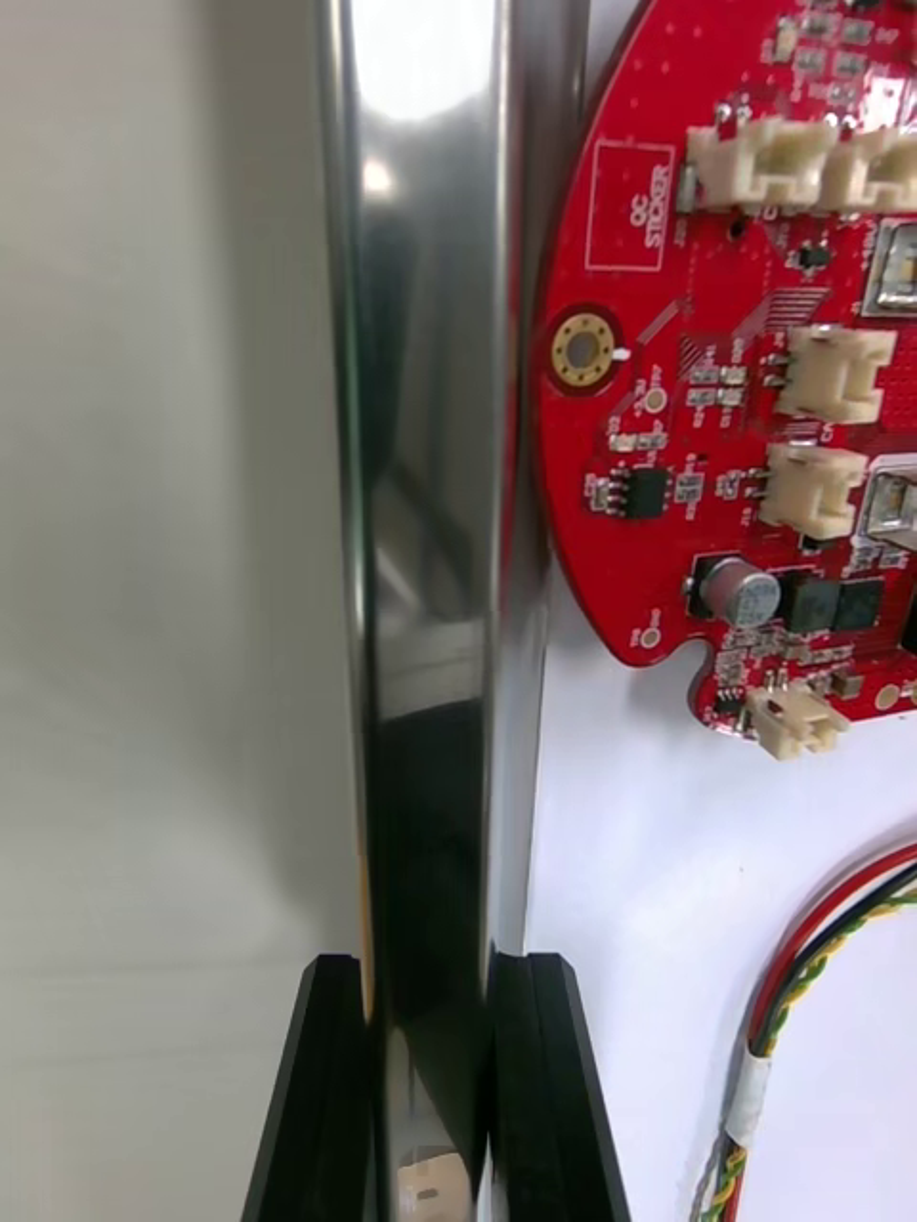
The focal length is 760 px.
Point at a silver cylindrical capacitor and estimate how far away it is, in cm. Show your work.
Pixel: (736, 592)
Opposite edges: (706, 577), (774, 611)
Span in the image = √((774 - 706)² + (611 - 577)²) = 76 px
Physical span ≈ 1.1 cm
Distance = focal length × physical span / span in the image = 760 × 1.1 / 76 = 11.0 cm
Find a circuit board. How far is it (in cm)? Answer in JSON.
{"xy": [725, 358], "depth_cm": 9.6}
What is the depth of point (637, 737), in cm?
13.4
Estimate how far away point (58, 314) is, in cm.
9.1
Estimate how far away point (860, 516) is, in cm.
11.0
